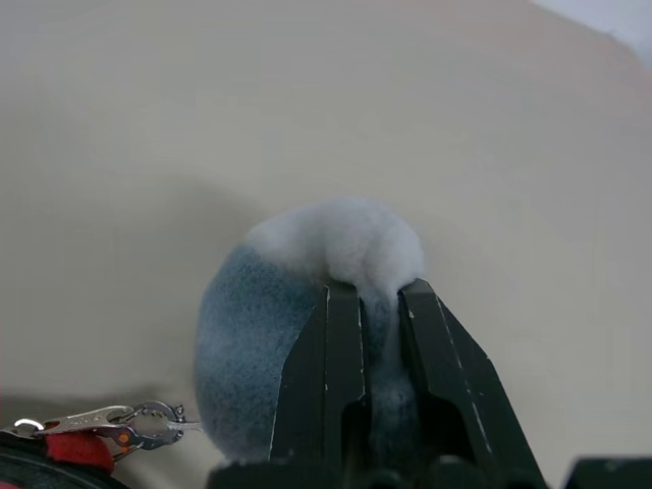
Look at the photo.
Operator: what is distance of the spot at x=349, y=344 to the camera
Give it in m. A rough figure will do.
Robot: 0.07 meters
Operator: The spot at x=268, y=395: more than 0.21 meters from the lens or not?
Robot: No
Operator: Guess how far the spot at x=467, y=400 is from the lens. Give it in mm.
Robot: 61 millimeters
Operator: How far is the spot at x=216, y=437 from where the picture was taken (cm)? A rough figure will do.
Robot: 9 centimeters
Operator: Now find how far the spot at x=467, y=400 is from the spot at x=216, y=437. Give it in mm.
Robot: 61 millimeters
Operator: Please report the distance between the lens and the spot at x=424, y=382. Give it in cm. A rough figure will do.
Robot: 6 centimeters
